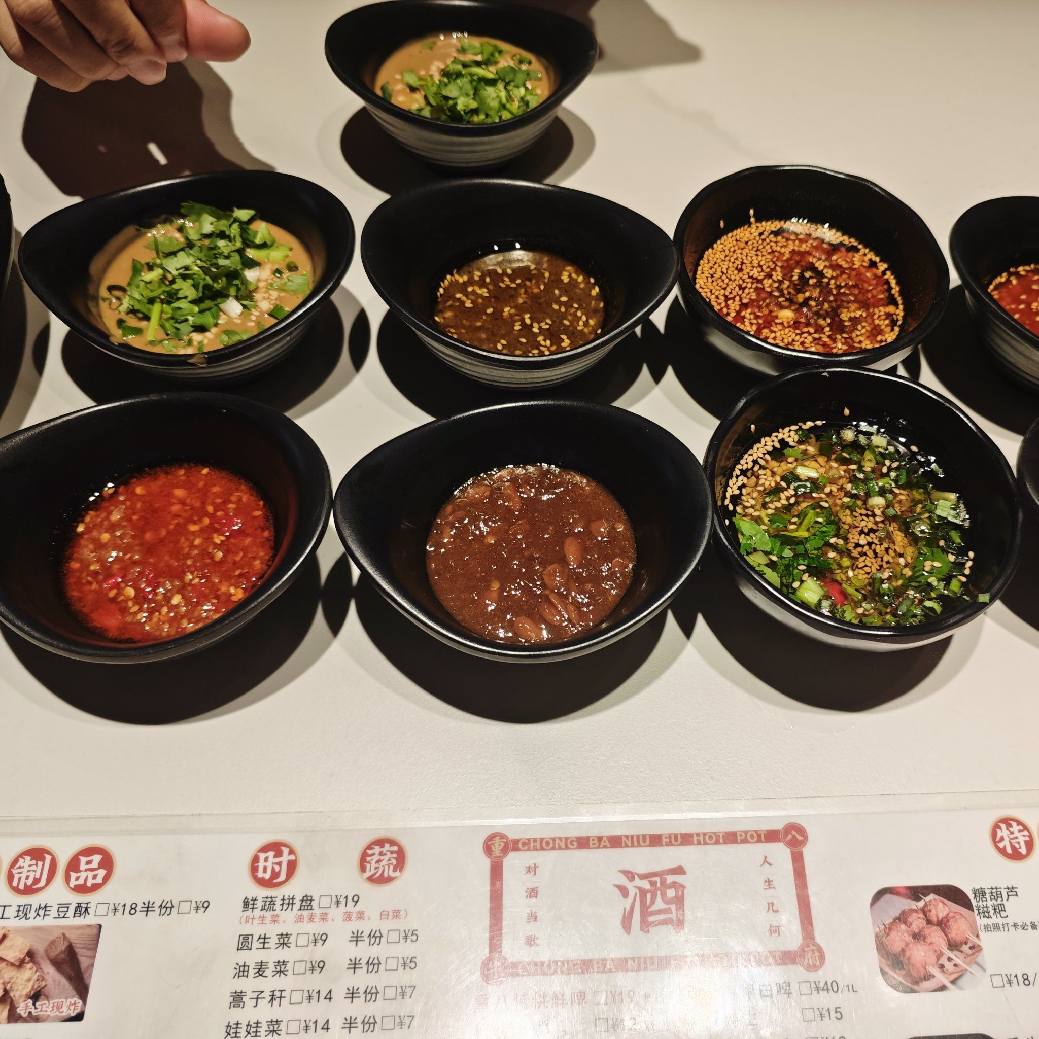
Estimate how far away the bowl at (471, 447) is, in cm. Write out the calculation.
Edges: (336, 531), (710, 531)
Actual span ≈ 13.5 cm
Apparent span = 710 − 336 = 374 px
Focal length ≈ 960 px
Distance = focal length × actual span ÷ apparent span = 960 × 13.5 ÷ 374 = 34.7 cm
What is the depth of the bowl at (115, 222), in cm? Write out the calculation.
Edges: (26, 283), (353, 224)
Actual span ≈ 13.8 cm
Apparent span = √((353 − 26)² + (283 − 224)²) = 332 px
Distance = focal length × actual span ÷ apparent span = 960 × 13.8 ÷ 332 = 39.9 cm
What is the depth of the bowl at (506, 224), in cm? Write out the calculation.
Edges: (361, 233), (674, 286)
Actual span ≈ 13.6 cm
Apparent span = √((674 − 361)² + (286 − 233)²) = 317 px
Distance = focal length × actual span ÷ apparent span = 960 × 13.6 ÷ 317 = 41.2 cm
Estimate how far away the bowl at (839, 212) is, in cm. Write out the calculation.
Edges: (678, 278), (949, 276)
Actual span ≈ 11.9 cm
Apparent span = √((949 − 678)² + (278 − 276)²) = 271 px
Distance = focal length × actual span ÷ apparent span = 960 × 11.9 ÷ 271 = 42.2 cm
